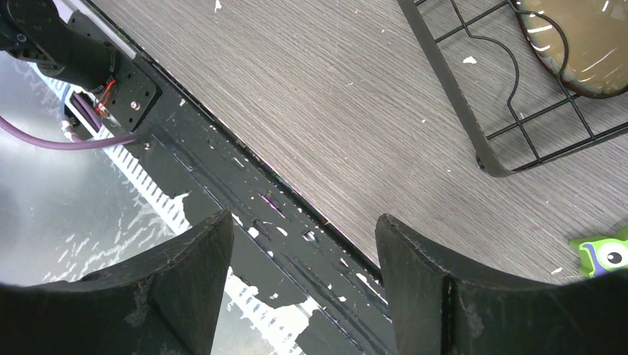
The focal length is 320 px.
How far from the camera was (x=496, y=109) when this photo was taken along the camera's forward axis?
0.266 meters

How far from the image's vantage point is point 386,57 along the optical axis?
0.982 ft

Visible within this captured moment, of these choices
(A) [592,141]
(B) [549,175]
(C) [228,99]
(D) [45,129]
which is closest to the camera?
(A) [592,141]

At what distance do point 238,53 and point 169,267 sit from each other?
1.060 feet

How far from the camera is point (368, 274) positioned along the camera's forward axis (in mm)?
300

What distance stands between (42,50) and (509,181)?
1.534 ft

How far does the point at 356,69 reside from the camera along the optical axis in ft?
1.015

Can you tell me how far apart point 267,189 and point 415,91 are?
0.173 meters

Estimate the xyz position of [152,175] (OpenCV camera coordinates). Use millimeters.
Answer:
(-193, -7, 390)

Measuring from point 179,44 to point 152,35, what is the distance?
49mm

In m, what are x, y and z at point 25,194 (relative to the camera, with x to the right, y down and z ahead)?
(-0.430, 0.020, 0.478)

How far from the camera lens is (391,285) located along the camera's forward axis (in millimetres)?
121

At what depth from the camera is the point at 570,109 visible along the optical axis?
0.248 m

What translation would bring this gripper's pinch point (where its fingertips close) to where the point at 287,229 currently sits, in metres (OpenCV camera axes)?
(-0.020, 0.031, 0.179)

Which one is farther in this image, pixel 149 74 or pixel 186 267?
pixel 149 74

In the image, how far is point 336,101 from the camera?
31.5cm

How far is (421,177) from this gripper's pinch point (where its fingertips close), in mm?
172

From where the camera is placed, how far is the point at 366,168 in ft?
0.996

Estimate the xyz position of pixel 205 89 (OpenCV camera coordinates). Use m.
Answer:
(-0.121, -0.107, 0.371)

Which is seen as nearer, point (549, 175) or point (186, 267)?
point (186, 267)

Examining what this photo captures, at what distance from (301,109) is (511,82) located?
7.40 inches

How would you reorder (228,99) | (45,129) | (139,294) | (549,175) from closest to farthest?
(139,294)
(549,175)
(228,99)
(45,129)

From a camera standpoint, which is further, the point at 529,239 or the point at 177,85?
the point at 177,85

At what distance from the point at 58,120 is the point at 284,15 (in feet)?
1.197

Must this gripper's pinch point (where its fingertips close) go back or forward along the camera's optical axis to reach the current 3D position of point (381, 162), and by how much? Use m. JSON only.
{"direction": "forward", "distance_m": 0.149}

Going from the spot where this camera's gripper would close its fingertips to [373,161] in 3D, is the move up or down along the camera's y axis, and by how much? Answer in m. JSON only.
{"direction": "up", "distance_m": 0.037}

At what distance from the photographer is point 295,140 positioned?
32.9 cm
